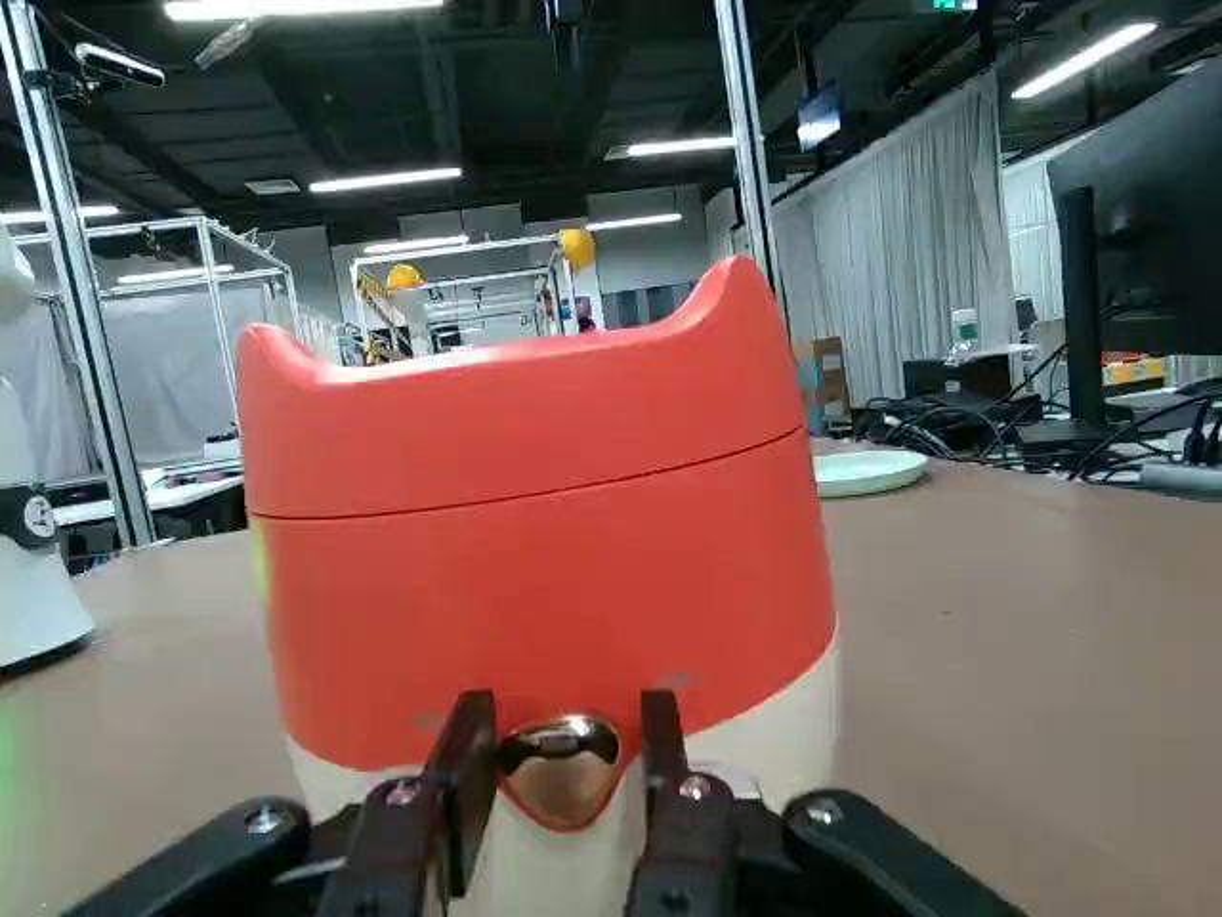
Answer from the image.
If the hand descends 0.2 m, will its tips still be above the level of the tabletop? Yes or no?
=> no
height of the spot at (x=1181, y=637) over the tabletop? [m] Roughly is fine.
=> 0.00
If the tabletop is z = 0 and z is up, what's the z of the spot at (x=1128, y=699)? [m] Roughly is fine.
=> 0.00
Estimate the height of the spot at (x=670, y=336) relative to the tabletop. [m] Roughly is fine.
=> 0.18
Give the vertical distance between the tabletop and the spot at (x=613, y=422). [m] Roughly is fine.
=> 0.16
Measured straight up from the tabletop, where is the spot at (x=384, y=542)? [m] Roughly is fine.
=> 0.14
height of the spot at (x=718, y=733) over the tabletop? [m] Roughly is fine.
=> 0.08
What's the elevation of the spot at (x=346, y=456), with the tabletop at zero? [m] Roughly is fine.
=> 0.16
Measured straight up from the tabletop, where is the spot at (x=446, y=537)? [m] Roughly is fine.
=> 0.14
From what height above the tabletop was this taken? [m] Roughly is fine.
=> 0.17
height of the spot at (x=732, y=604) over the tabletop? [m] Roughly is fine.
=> 0.11
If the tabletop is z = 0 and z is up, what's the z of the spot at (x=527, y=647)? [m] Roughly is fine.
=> 0.11
